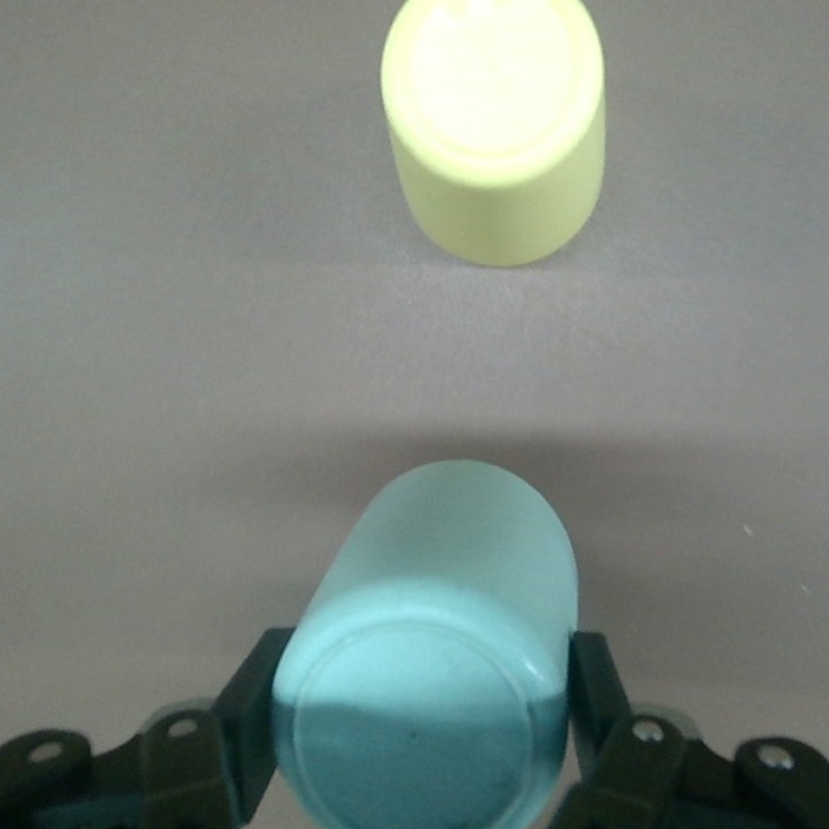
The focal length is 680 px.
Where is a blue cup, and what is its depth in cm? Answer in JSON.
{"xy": [419, 720], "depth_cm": 12.2}
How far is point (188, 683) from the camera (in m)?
0.269
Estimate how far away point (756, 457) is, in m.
0.249
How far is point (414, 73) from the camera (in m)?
0.161
